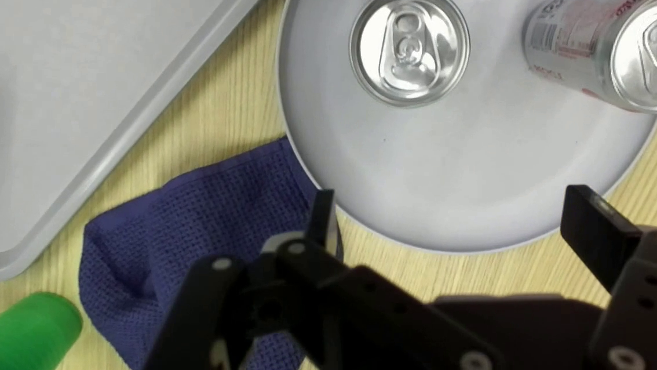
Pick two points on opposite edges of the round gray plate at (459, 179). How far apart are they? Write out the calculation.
Real size ≈ 22.7 cm
Edges: (281, 102), (601, 102)
Size in the image = 601 - 281 = 320 px
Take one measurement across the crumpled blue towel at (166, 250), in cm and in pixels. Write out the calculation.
Real size ≈ 20.6 cm
Edges: (89, 317), (290, 144)
Size in the image = √((290 - 89)² + (317 - 144)²) = 265 px
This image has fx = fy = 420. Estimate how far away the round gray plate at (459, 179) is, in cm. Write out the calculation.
Depth = focal length · real size / size in the image = 420 · 22.7 / 320 = 29.8 cm
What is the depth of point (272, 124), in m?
0.316
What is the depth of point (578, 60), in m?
0.216
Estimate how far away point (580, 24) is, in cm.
21.6
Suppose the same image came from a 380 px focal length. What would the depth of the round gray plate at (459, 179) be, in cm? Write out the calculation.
Depth = focal length · real size / size in the image = 380 · 22.7 / 320 = 27.0 cm
